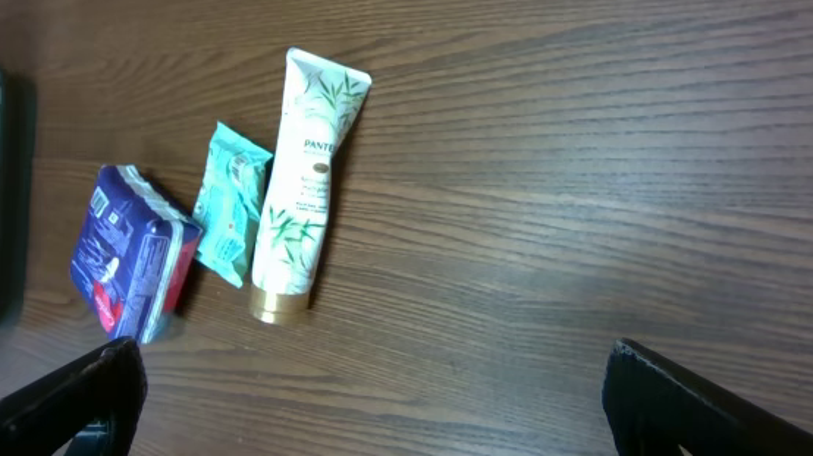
| the packet at pixel (226, 211) left or right of hand | Left |
| the white tube at pixel (325, 87) depth along approach from fingertips | 0.294 m |
| forward distance from the fingertips along the approach axis to the packet at pixel (226, 211) | 0.306 m |
| required lateral move for the white tube at pixel (325, 87) | Left |
